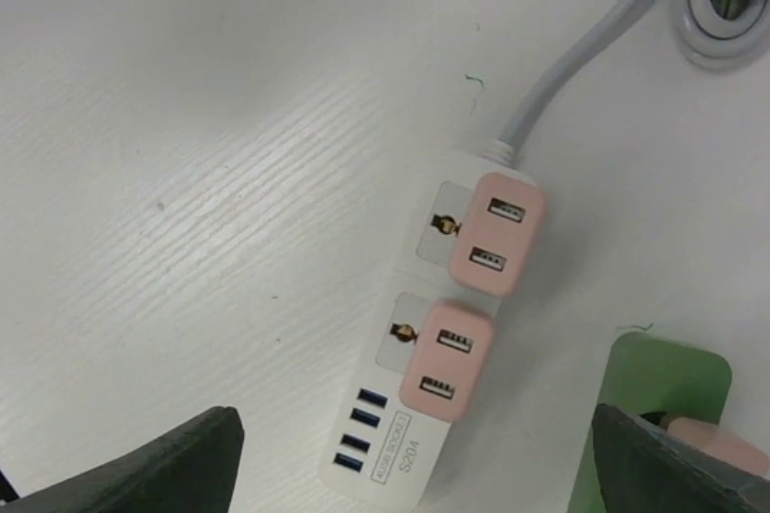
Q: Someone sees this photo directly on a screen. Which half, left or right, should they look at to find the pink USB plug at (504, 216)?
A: right
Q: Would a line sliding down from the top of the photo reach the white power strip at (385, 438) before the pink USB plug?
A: no
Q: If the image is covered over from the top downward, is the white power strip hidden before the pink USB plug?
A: no
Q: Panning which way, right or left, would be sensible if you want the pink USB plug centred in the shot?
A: right
